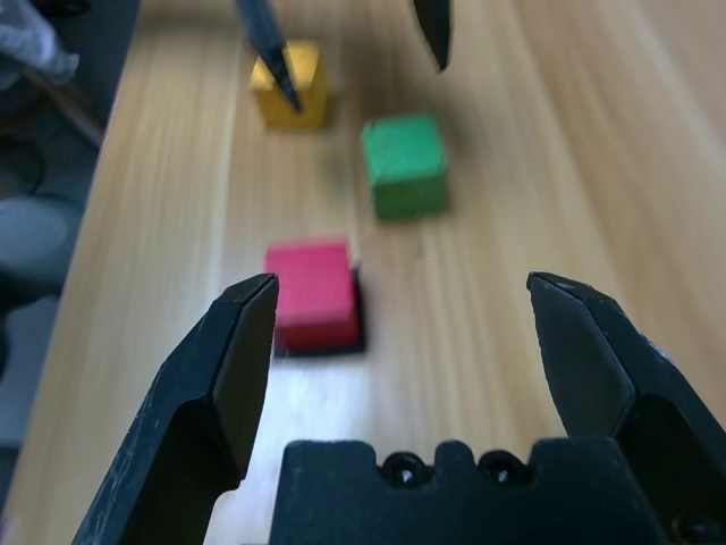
> In the real world, how wide is the green block @ <402, 147>? In cm, please.
about 4.0 cm
> The green block @ <402, 147> and the yellow block @ <303, 57>: which one is nearer to the camera?
the green block
> Camera-to-red block @ <315, 301> range? In cm, please.
about 19.4 cm
